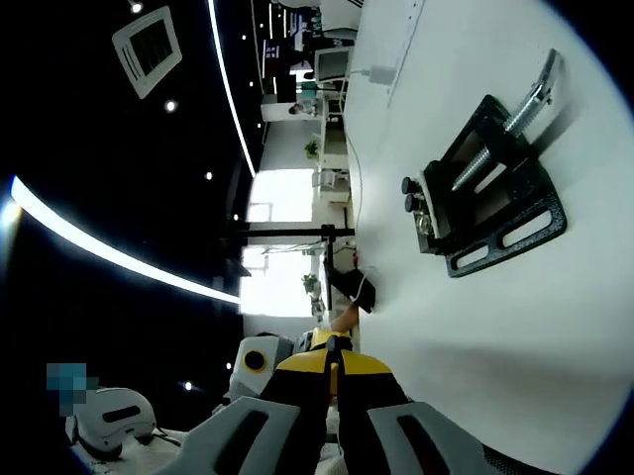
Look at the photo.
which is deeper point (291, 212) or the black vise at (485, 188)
My answer is point (291, 212).

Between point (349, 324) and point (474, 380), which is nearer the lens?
Pretty sure it's point (474, 380).

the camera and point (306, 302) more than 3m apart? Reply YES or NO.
YES

